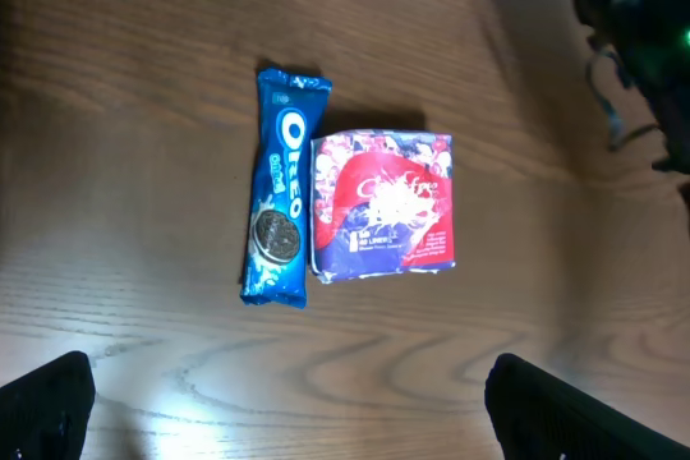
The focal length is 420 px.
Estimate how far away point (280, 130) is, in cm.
33.3
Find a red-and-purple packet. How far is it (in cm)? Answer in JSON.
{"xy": [381, 170], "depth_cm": 33.7}
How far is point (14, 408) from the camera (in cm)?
7.1
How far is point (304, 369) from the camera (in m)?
0.397
